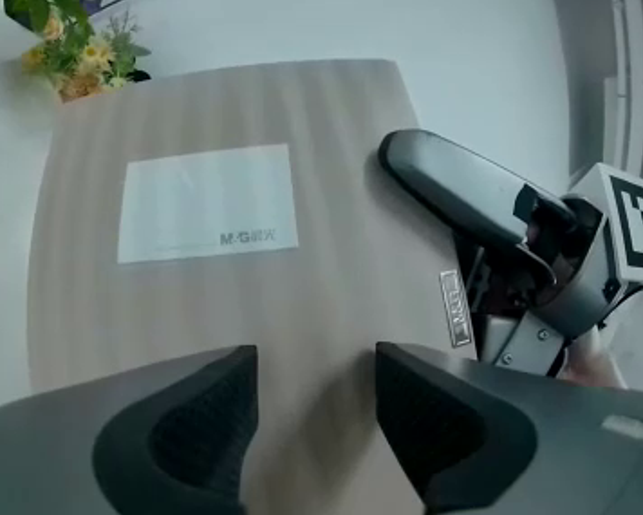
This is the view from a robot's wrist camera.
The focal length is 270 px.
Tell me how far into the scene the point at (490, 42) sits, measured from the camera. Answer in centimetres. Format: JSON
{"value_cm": 74.6}
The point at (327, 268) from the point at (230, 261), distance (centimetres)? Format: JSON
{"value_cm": 4.7}
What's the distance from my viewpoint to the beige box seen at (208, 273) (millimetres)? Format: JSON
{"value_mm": 129}
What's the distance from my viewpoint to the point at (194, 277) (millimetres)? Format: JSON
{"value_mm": 129}
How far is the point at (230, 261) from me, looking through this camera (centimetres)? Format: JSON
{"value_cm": 13.0}
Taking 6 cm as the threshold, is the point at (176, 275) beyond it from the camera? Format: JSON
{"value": true}
